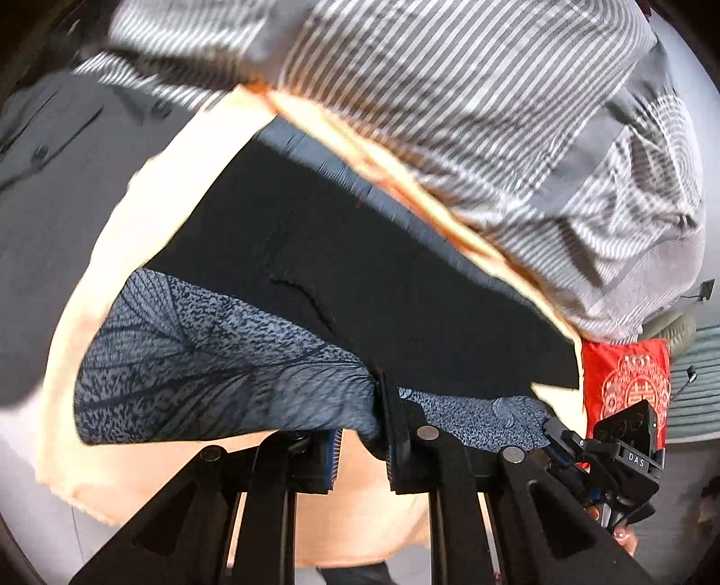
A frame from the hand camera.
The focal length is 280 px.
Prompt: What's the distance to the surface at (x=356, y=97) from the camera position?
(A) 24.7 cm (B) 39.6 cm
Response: (A)

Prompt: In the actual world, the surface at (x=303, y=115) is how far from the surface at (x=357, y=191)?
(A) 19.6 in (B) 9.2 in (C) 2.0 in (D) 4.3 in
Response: (D)

